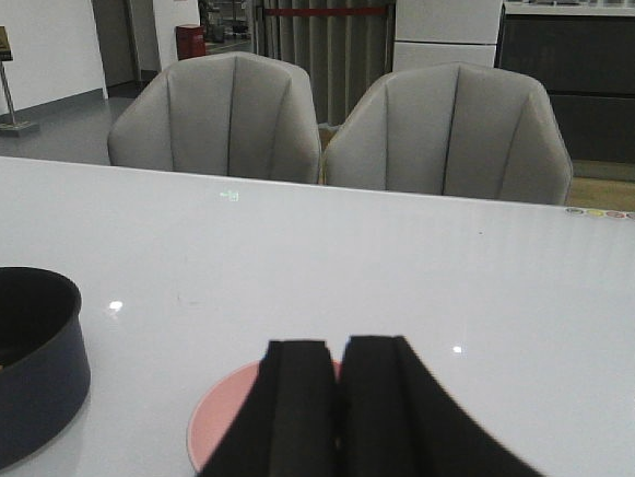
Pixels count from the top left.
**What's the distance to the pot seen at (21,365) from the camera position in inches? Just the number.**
14.5

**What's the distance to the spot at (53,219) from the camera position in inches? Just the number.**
31.7

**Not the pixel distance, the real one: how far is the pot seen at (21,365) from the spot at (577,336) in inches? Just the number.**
19.2

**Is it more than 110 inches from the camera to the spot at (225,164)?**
no

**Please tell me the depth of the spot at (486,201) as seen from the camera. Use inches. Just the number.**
33.6

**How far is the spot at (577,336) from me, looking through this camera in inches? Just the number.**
21.2

